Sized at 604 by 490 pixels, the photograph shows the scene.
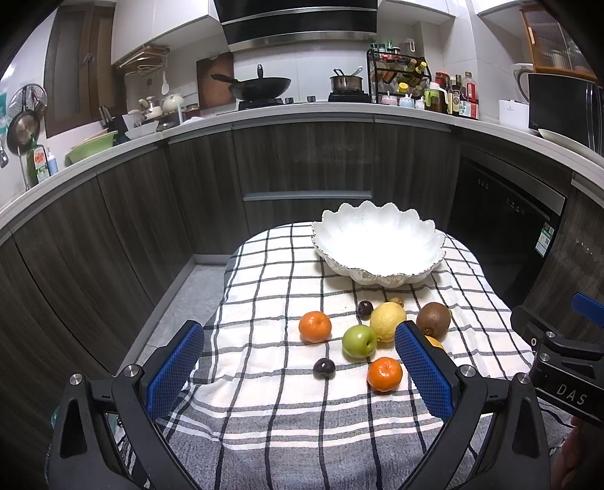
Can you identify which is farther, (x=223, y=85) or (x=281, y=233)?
(x=223, y=85)

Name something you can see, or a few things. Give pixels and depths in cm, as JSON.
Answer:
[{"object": "checked cloth", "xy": [264, 287], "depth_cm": 43.9}, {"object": "green apple", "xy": [359, 341], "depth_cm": 28.0}]

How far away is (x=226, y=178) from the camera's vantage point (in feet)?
3.245

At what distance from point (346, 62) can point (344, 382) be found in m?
1.553

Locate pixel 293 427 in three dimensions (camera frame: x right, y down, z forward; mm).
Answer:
(-7, 204, 220)

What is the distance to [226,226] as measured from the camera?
114.0 cm

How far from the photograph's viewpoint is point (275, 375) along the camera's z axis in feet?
0.933

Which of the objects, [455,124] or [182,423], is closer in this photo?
[182,423]

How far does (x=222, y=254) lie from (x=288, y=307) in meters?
0.955

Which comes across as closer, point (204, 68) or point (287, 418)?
point (287, 418)

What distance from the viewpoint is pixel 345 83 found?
878 millimetres

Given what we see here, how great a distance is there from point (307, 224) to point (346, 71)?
1142 millimetres

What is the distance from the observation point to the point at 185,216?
1125mm

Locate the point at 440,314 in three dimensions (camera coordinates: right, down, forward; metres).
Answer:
(0.207, 0.086, 0.289)

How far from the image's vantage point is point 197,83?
1.125 meters

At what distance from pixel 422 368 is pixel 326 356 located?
0.250 m

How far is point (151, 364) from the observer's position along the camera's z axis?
69 mm

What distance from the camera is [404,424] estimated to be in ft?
0.671
